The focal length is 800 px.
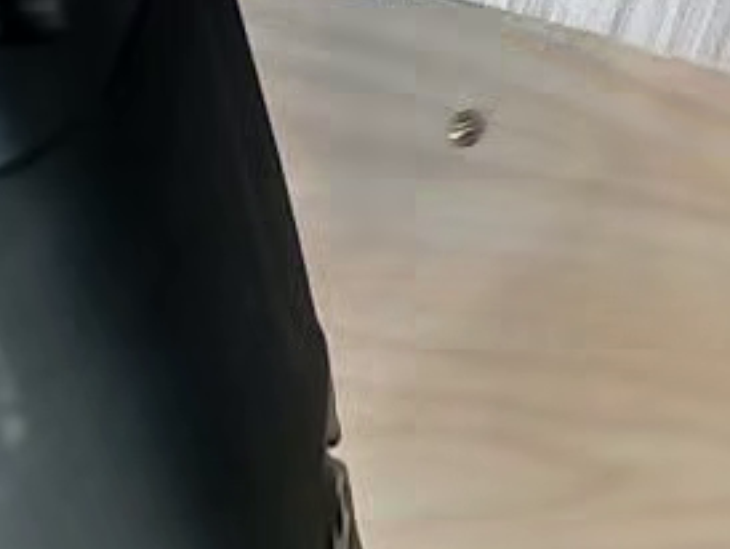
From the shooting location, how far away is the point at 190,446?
66mm

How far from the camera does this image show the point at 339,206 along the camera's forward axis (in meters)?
0.208

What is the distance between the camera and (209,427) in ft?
0.220

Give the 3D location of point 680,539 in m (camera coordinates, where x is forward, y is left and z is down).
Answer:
(0.291, -0.110, 0.091)

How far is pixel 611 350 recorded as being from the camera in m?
0.255

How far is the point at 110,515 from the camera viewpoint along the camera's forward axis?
66 millimetres

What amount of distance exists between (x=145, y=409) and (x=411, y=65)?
0.156m

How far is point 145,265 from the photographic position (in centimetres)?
5.7

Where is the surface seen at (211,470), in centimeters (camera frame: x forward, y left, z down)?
(6.9, 1.2, 1.5)

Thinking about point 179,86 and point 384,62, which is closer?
point 179,86

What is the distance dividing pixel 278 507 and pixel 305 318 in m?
0.017

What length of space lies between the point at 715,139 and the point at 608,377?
83mm

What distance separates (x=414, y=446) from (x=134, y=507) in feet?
0.583

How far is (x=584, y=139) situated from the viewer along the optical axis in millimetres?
228

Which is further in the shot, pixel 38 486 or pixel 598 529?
pixel 598 529

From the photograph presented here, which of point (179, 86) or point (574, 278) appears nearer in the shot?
point (179, 86)

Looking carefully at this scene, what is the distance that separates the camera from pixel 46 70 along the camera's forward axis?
0.161 feet

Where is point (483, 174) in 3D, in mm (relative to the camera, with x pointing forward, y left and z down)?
(220, -33, -28)

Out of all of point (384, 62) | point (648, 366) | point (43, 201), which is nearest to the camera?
point (43, 201)

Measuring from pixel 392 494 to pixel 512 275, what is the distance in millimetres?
70

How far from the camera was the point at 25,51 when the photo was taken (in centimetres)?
4.8

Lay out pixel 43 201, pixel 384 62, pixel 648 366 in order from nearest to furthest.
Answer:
pixel 43 201
pixel 384 62
pixel 648 366

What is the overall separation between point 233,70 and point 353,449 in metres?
0.179
